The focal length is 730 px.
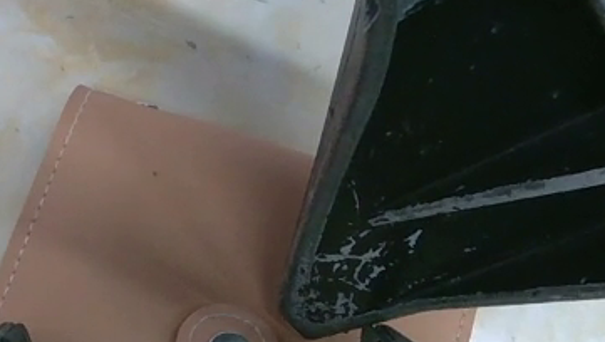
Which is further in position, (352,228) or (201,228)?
(201,228)

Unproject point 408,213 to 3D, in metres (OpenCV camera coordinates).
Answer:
(0.017, 0.007, 0.125)

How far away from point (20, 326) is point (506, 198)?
9.4cm

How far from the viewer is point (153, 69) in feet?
0.613

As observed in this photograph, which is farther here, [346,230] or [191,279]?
[191,279]

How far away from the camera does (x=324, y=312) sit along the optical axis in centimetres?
14.5

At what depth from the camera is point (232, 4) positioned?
0.199 metres

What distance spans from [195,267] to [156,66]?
0.190 feet

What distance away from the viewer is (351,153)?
0.116 metres

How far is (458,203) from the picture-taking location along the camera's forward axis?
4.80 inches

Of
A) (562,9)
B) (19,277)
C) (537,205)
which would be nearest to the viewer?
(562,9)

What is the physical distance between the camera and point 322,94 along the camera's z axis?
0.644 ft

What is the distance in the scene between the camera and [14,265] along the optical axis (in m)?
0.150

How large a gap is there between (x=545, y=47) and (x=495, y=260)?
1.63 inches

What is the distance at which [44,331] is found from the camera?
0.482 ft

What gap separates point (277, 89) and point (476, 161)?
83 millimetres

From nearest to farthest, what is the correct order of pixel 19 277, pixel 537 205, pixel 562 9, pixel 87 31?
pixel 562 9, pixel 537 205, pixel 19 277, pixel 87 31

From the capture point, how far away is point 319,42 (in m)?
0.202

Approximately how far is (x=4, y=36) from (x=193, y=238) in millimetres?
74

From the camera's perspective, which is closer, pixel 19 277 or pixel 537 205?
pixel 537 205

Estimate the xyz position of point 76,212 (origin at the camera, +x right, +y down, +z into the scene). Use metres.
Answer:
(-0.051, 0.009, 0.158)

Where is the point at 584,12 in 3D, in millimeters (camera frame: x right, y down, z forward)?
(36, -20, 104)

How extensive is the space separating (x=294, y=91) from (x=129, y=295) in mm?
72
